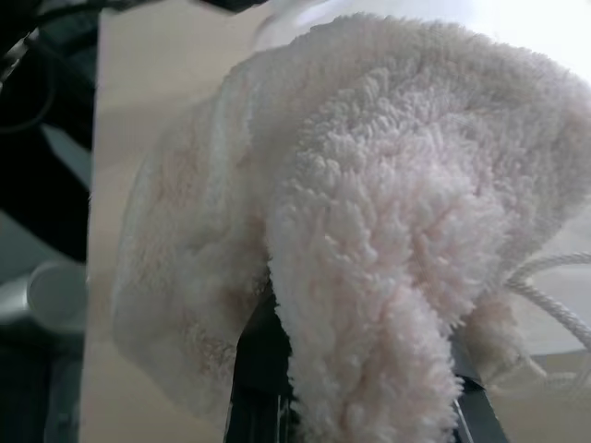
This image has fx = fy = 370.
The image puts the spot at (x=500, y=85) at a depth of 6 cm.
Depth-wise, of the spot at (x=576, y=127) and the spot at (x=147, y=198), the nearer is the spot at (x=576, y=127).
The scene depth at the spot at (x=574, y=108) is 6 cm.
The spot at (x=450, y=342) has a depth from the camera of 5 cm.
From the viewpoint of this photo, the spot at (x=508, y=336) is 8 cm away.
The z-distance from the camera to the spot at (x=560, y=156) is 6 cm.
The Euclidean distance from the spot at (x=500, y=85) to the spot at (x=508, y=336) measures 5 cm.
